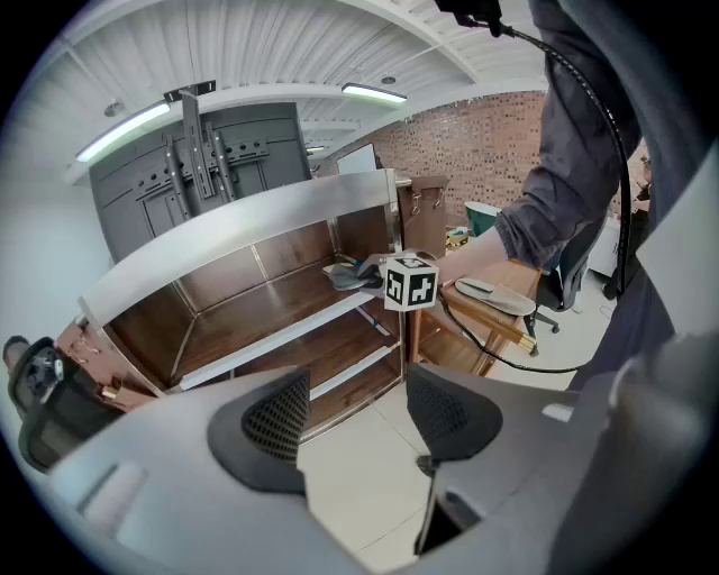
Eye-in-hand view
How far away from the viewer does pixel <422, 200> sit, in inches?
about 17.8 inches
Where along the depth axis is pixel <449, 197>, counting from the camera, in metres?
about 2.855 metres
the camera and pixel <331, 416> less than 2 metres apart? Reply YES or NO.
YES
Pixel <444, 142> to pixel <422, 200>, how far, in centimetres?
about 334.3 centimetres
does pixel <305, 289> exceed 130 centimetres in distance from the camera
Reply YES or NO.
NO
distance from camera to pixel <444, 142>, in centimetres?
about 236.2 centimetres
